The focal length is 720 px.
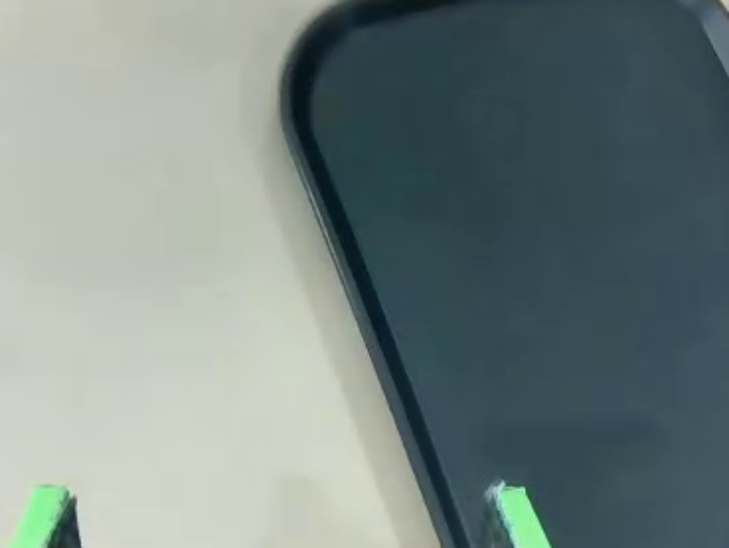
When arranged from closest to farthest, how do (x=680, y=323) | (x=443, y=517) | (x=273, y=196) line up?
(x=443, y=517), (x=273, y=196), (x=680, y=323)

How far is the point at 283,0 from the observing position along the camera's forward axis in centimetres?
30.8

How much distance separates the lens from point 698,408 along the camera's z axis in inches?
12.17

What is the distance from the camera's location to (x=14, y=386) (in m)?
0.252

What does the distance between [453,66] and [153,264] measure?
0.524ft

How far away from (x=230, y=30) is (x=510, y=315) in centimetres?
17.3

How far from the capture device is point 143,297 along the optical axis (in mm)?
270

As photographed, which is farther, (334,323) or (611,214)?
(611,214)

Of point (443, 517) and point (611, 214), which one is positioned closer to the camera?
point (443, 517)

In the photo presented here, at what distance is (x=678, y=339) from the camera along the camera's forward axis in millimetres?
313

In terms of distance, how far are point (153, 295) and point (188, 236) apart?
28 millimetres

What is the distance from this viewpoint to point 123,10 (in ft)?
0.957

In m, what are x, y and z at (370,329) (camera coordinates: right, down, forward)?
(0.002, 0.021, 0.274)

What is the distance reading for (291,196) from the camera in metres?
0.290

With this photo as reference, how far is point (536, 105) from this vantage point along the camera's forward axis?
320 millimetres

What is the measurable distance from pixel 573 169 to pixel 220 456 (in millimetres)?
200

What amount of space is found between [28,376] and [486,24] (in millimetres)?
257

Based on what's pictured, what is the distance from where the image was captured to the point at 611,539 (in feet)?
0.944

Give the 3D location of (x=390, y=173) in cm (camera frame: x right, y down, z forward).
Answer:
(1.1, -4.2, 29.8)

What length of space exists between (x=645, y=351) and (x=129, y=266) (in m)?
0.228

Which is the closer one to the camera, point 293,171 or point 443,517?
point 443,517

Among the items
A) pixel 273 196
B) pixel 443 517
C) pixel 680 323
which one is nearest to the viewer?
pixel 443 517

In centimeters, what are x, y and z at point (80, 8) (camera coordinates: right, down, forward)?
(-12.5, -12.1, 28.8)
